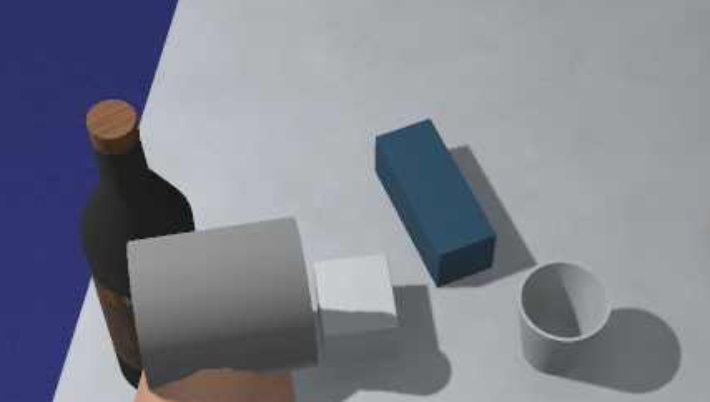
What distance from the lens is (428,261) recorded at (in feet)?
3.757

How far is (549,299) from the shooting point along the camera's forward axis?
1105 millimetres

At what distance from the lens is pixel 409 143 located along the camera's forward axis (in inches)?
45.94

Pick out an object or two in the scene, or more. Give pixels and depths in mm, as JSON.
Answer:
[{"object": "box", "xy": [356, 309], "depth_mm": 1078}, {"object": "block", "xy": [434, 203], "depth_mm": 1133}]

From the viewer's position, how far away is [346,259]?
3.618 feet

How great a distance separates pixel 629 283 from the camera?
1.149 metres

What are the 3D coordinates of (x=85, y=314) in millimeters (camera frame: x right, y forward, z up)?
(-213, 1136, -90)

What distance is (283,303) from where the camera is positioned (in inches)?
26.08

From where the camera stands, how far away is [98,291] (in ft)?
3.257

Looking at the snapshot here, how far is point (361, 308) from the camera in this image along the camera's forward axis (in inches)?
42.46

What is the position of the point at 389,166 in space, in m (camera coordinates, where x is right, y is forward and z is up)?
(0.029, 1.160, 0.028)
